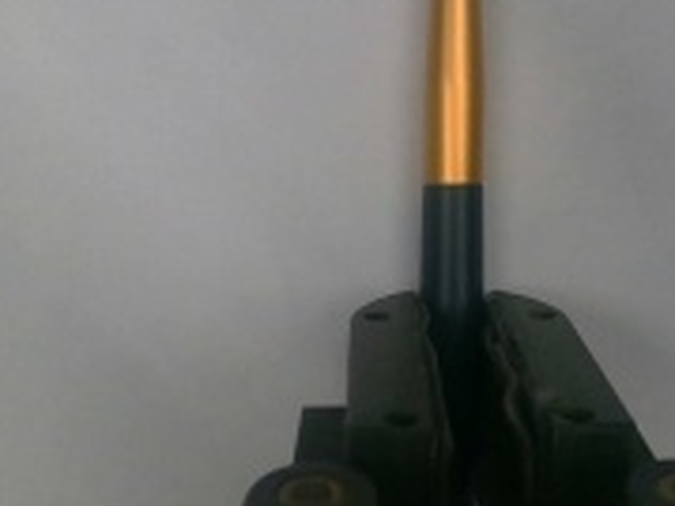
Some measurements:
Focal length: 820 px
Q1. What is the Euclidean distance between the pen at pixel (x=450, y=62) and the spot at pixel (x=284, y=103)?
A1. 22 millimeters

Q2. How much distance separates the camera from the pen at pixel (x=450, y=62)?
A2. 104 millimeters

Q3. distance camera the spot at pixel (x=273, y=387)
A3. 111 millimeters

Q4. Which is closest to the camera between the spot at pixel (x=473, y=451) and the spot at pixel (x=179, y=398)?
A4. The spot at pixel (x=473, y=451)

